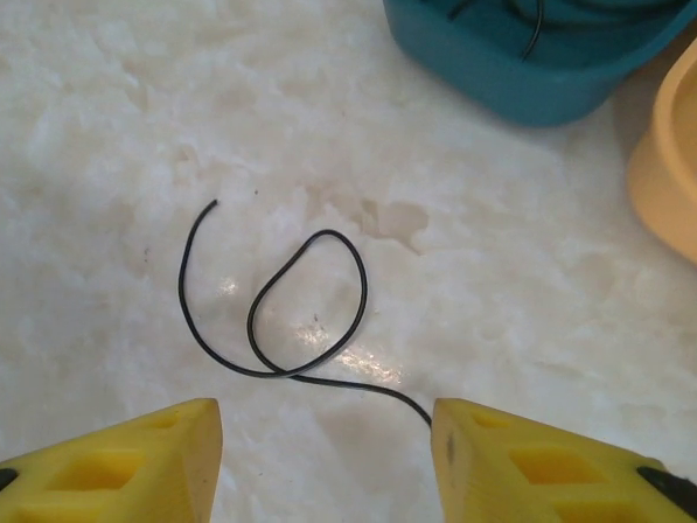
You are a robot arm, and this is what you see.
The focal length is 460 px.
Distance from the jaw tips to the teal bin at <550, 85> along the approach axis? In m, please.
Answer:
0.145 m
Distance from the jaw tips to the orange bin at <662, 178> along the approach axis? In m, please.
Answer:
0.110 m
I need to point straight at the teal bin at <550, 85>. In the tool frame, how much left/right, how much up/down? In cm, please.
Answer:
10.1 cm to the right, 4.9 cm up
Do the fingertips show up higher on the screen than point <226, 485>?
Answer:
yes
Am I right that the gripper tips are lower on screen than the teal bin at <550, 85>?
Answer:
yes
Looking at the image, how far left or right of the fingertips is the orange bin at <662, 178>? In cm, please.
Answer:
13.8 cm to the right
